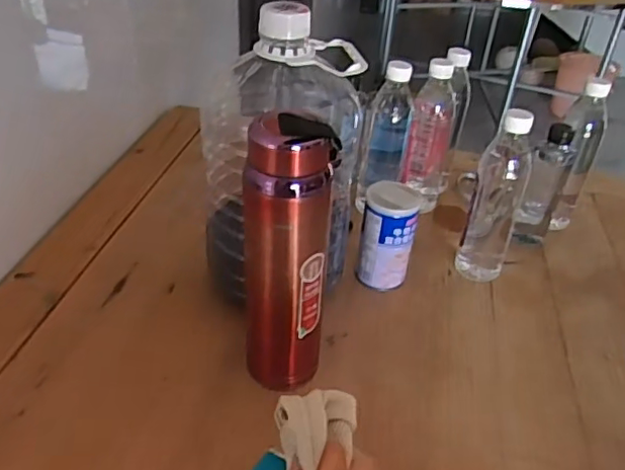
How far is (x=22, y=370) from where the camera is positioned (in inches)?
24.39

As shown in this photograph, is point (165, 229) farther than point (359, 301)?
Yes

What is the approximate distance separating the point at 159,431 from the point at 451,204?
22.79 inches

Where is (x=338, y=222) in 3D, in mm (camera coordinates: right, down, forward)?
(29, -14, 686)

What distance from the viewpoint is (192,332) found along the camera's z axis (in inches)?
26.37

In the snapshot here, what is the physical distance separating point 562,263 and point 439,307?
0.221 metres

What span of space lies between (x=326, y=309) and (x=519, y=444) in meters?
0.261

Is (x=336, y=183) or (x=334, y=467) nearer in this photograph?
(x=334, y=467)

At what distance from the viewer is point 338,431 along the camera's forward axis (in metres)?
0.457

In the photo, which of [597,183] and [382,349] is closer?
[382,349]

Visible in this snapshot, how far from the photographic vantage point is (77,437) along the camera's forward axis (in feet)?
1.848

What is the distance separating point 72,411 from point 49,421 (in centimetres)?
2.2

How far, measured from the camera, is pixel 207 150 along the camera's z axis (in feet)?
2.189

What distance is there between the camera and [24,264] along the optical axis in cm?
75.8

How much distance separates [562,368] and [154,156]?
69.2cm

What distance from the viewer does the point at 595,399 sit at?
0.635 meters

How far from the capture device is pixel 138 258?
0.783 m

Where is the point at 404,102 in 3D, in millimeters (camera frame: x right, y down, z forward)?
(122, -176, 801)

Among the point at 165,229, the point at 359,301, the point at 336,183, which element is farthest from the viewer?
the point at 165,229

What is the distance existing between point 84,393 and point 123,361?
0.168 ft

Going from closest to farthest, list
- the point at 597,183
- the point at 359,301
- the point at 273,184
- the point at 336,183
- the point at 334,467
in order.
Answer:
the point at 334,467, the point at 273,184, the point at 336,183, the point at 359,301, the point at 597,183

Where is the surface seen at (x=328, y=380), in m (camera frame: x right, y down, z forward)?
(0.017, 0.153, 0.633)

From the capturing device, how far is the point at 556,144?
0.797 metres
